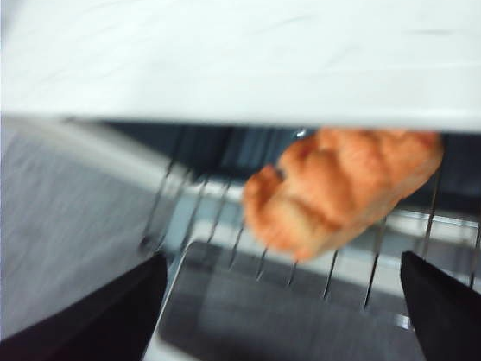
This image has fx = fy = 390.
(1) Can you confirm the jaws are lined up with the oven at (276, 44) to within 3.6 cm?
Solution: No.
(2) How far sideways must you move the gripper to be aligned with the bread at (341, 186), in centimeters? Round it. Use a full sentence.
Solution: The sideways correction needed to align the end effector with the bread at (341, 186) is 3 cm right.
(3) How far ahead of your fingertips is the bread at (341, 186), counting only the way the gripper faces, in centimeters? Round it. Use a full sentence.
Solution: The axial distance from the jaws to the bread at (341, 186) is 6 cm.
